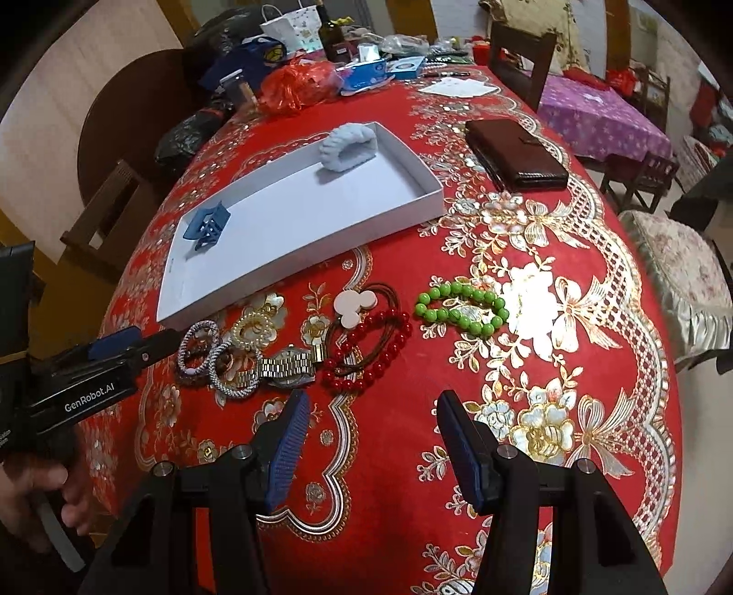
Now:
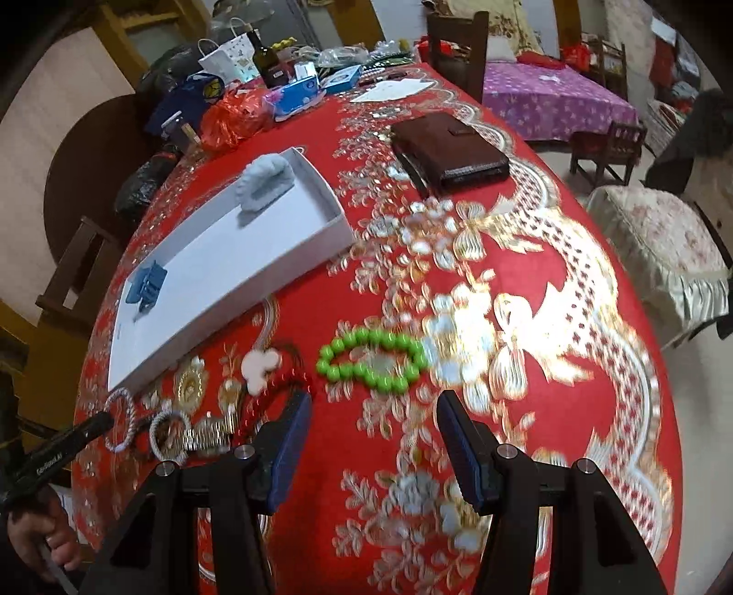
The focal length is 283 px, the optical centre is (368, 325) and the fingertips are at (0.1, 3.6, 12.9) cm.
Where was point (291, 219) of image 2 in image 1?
[377, 184]
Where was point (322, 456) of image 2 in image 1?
[417, 384]
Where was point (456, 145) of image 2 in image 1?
[526, 152]
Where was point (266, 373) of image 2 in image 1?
[362, 310]
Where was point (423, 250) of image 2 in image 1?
[501, 231]
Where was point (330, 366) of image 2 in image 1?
[427, 309]
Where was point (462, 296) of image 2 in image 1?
[531, 272]
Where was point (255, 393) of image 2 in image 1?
[350, 327]
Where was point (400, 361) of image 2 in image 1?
[486, 312]
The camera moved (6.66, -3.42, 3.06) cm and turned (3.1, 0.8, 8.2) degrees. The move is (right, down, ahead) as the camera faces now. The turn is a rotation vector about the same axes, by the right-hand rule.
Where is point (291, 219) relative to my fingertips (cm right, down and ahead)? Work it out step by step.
Same point in image 1: (377, 184)
Lens distortion: too large to triangulate
Estimated depth ~ 28.1 cm
Right of the camera ~ -8.3 cm
Down from the camera ~ -11.4 cm
From the fingertips = (right, down, depth) - fingertips = (-8.3, -11.4, 28.1) - (0.1, 3.6, 12.9) = (-8.4, -15.0, 15.2) cm
Between the fingers? no
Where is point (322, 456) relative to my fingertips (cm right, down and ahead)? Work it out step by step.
Same point in image 1: (417, 384)
Lens distortion: small
Without the rotation = (417, 384) rotated by (-3.1, -0.8, -8.2) degrees = (423, 393)
Shift in x = 423 - 322 = 101 px
Pixels from centre = 423 - 368 = 55 px
Depth = (focal length * move right - pixels from centre * move ahead) / shift = (283 * 6.66 - 55 * 3.06) / 101 = (1884.78 - 168.3) / 101 = 1716.48 / 101 = 17.0 cm
Right of the camera ~ -3.0 cm
Down from the camera ~ 8.7 cm
From the fingertips = (right, down, depth) - fingertips = (-3.0, 8.7, 17.0) - (0.1, 3.6, 12.9) = (-3.1, 5.1, 4.1) cm
Between the fingers? no
